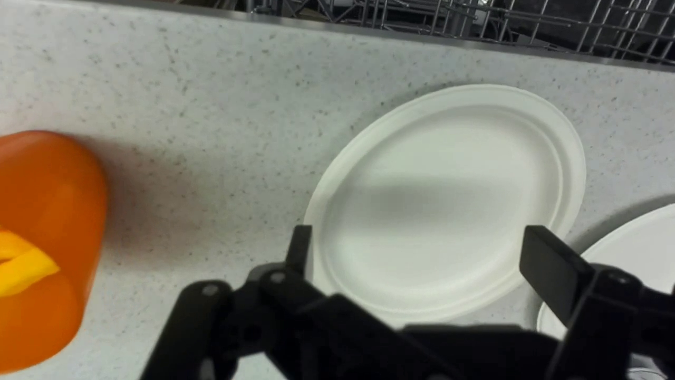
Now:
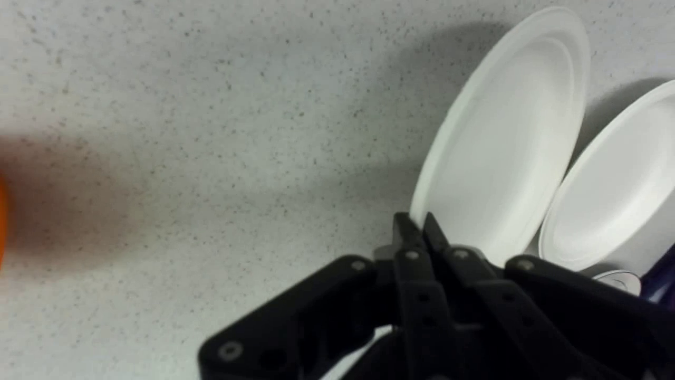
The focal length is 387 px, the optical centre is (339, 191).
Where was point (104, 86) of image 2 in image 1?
[214, 116]
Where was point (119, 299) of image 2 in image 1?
[169, 301]
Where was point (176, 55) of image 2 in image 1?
[283, 99]
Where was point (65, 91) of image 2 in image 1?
[182, 114]
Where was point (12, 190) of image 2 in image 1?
[111, 189]
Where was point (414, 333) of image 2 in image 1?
on the gripper
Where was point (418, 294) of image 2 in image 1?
on the gripper
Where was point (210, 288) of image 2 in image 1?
hidden
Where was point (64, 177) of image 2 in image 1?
[157, 185]
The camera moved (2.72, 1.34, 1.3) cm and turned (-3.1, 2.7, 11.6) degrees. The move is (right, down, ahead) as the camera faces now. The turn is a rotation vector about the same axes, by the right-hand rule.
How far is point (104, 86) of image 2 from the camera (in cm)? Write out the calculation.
In image 1: (214, 116)
Lens distortion: small
With the camera's turn undone = (214, 116) rotated by (3.1, -2.7, -11.6) degrees = (177, 122)
Disparity in x = 177 − 104 = 73 px
Pixels from centre = 177 − 339 = -162 px
Depth = (focal length × move right − pixels from centre × move ahead) ÷ disparity = (387 × 2.72 − (-162) × 1.3) ÷ 73 = (1052.64 − (-210.6)) ÷ 73 = 1263.24 ÷ 73 = 17.3 cm
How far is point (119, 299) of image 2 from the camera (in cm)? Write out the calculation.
In image 1: (169, 301)
Lens distortion: small
With the camera's turn undone = (169, 301) rotated by (3.1, -2.7, -11.6) degrees = (174, 315)
Disparity in x = 174 − 119 = 55 px
Pixels from centre = 174 − 339 = -165 px
Depth = (focal length × move right − pixels from centre × move ahead) ÷ disparity = (387 × 2.72 − (-165) × 1.3) ÷ 55 = (1052.64 − (-214.5)) ÷ 55 = 1267.14 ÷ 55 = 23.0 cm
